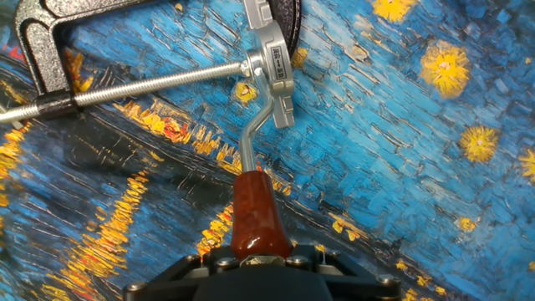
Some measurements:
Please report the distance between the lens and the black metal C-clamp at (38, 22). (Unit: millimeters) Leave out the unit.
382
